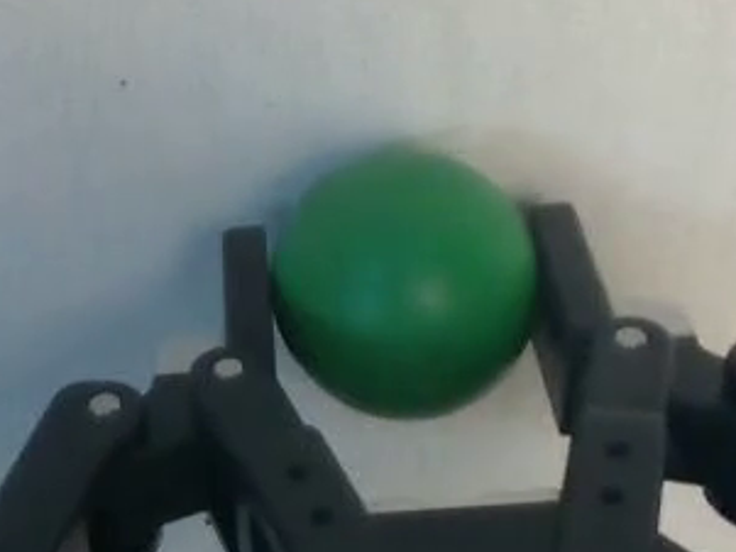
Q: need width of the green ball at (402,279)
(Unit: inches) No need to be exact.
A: approx. 2in
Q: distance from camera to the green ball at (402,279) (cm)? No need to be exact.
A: approx. 23cm
